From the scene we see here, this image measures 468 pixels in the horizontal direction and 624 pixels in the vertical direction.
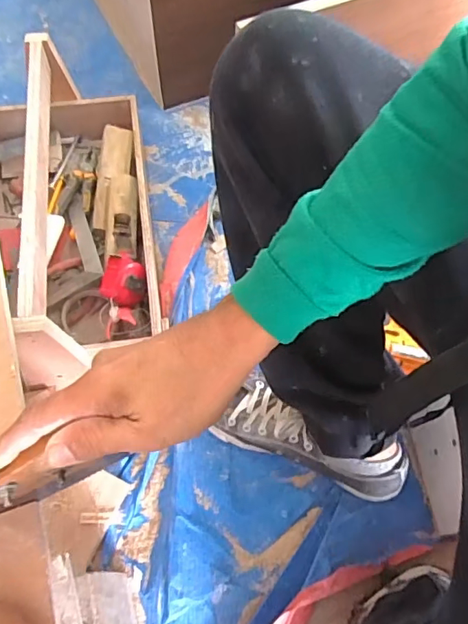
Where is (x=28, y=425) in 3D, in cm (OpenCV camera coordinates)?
(-13.0, 7.1, 31.4)

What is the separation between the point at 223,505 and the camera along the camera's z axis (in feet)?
2.091

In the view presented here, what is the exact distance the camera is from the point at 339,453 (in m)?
0.578

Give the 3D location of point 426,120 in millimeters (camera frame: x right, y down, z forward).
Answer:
(103, -103, 277)

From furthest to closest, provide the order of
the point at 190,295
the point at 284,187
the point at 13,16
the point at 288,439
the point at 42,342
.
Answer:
1. the point at 13,16
2. the point at 190,295
3. the point at 288,439
4. the point at 42,342
5. the point at 284,187

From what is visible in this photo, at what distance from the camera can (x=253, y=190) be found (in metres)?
0.438

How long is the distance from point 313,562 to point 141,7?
2.745 ft

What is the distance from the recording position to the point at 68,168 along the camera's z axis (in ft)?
2.793

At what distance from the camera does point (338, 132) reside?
38.4 centimetres

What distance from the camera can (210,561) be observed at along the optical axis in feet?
1.971

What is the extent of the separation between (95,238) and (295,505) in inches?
18.78

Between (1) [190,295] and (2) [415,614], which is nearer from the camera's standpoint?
(2) [415,614]

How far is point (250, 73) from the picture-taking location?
0.393 meters

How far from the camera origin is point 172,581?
1.899 ft

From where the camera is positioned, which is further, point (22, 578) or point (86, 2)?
point (86, 2)

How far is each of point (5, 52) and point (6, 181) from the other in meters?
0.365

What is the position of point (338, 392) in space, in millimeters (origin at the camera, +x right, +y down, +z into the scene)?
(107, 82, 529)

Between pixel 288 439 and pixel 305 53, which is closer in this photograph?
pixel 305 53

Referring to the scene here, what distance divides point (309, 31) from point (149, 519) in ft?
1.831

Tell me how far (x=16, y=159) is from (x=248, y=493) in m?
0.659

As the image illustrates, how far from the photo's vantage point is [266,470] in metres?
0.669

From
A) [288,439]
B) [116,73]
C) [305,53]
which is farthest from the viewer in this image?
[116,73]

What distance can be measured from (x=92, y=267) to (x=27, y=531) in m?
0.396
